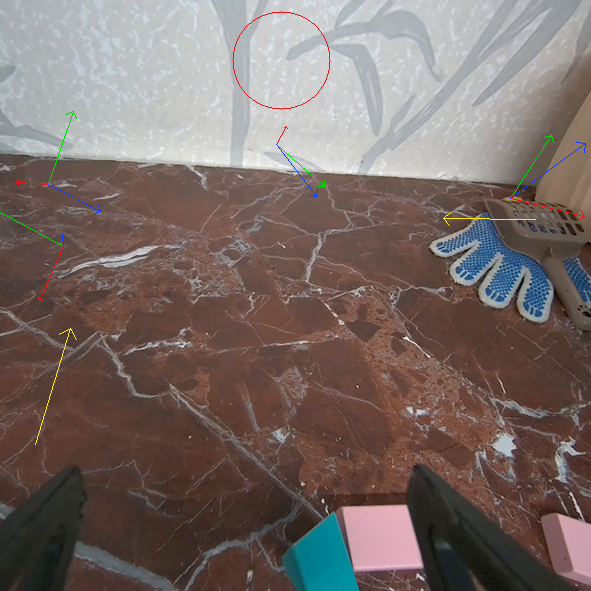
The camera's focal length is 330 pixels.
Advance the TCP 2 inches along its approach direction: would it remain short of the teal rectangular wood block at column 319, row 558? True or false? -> false
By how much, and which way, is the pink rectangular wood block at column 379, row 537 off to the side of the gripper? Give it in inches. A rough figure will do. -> right 3
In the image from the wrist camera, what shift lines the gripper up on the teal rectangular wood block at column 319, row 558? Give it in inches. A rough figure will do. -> right 2, down 4
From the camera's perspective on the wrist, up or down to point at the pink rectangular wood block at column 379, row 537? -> down
